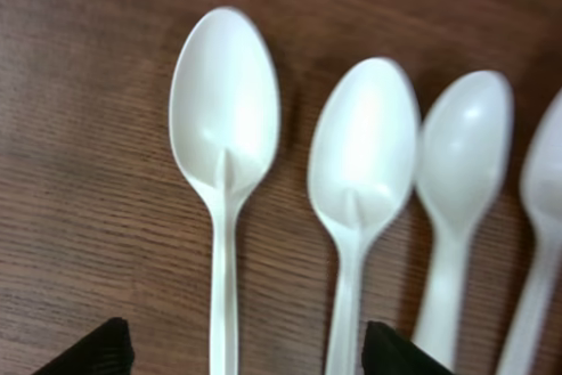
Input: Is 'go right' good advice for getting the gripper to the white plastic utensil seen at [469, 121], judging by the camera view?
A: no
B: yes
Output: B: yes
Input: If the white plastic utensil seen at [469, 121] were shoved to the left across the picture, would it head toward the edge or the middle?
A: the middle
B: the edge
Output: A: the middle
